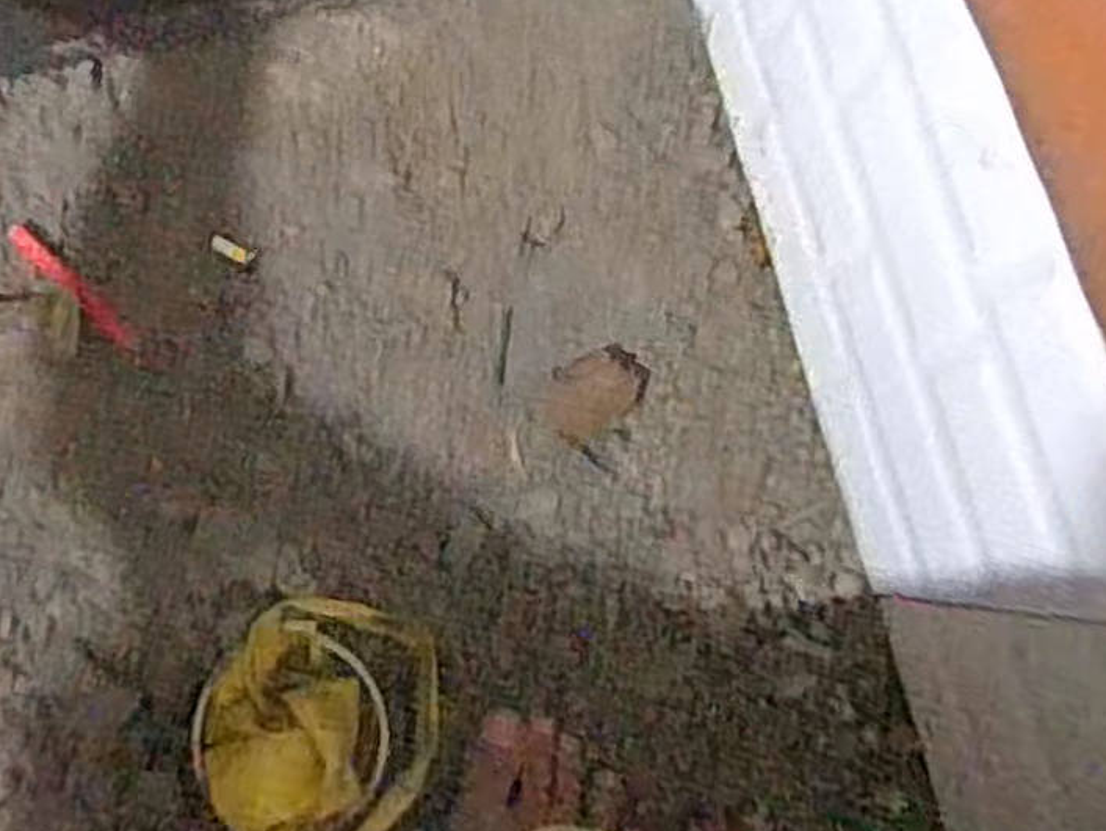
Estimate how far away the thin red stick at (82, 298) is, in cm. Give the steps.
Edge pixels: (10, 226), (138, 354)
Physical size ~ 10.1 cm
Size in pixels = sqrt((138 - 10)**2 + (354 - 226)**2) = 181 px
Focal length ~ 1190 px
Depth = focal length * physical size / size in pixels = 1190 * 10.1 / 181 = 66.4 cm
